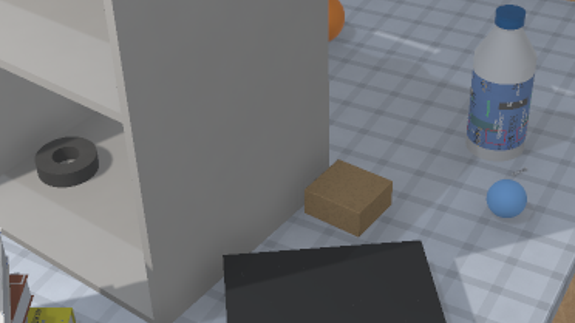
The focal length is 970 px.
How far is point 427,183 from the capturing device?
3.504 feet

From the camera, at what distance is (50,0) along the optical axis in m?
0.916

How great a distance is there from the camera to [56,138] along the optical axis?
1.138 metres

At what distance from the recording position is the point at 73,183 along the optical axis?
3.485 feet

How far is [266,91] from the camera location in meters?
0.904

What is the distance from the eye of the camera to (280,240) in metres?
1.000

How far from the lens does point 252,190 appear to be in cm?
94.6

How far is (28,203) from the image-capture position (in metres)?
1.043

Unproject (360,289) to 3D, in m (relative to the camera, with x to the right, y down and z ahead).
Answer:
(0.066, 0.117, 0.896)

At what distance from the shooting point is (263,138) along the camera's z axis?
0.928 meters
